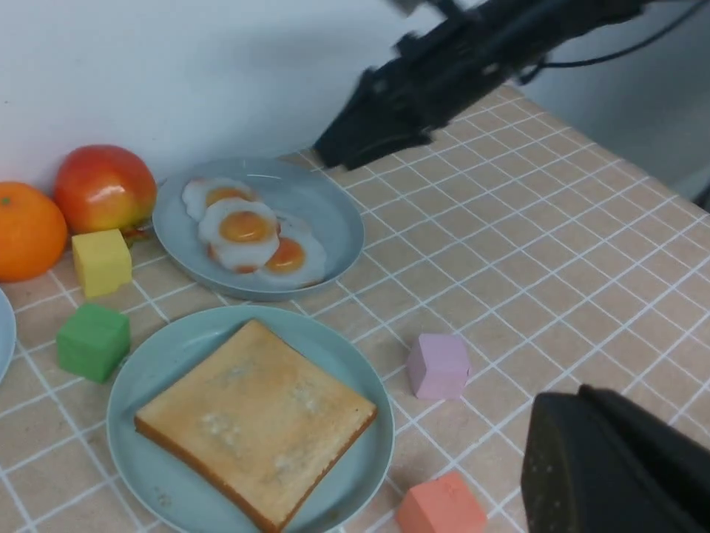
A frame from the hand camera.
Q1. Not the pixel distance, the real one: how far is the spot at pixel 623,494 from the spot at pixel 458,180? (Unit: cm)
A1. 67.7

Q2. What's the distance to the spot at pixel 33,134 from the camera position? (Unit: cm)
A2. 50.4

Q3. Which is at less depth: the spot at pixel 698,315 or the spot at pixel 623,494?
A3. spot at pixel 623,494

Q4. Say the depth of the spot at pixel 492,492. (Unit: cm)
A4. 45.4

Q5. The spot at pixel 32,400 — depth? (Unit: cm)
A5. 42.7

Q6. How much distance separates the camera from the spot at pixel 680,232? (Unit: cm)
A6. 76.3

